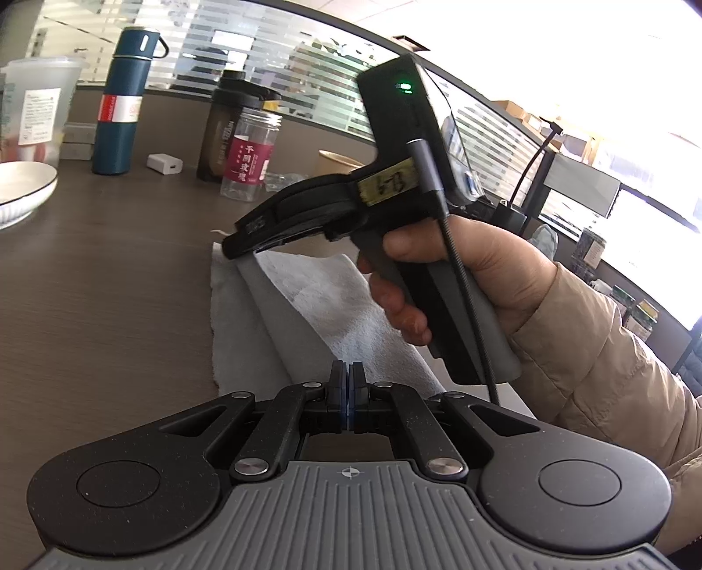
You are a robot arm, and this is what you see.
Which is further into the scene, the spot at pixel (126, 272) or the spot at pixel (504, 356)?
the spot at pixel (126, 272)
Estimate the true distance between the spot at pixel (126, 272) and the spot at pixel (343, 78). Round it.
56 centimeters
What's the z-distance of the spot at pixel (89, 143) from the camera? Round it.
39 centimeters
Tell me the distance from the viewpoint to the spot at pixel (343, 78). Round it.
56 centimeters
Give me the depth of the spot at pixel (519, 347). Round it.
19 centimeters
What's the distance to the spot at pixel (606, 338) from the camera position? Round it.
17 centimeters
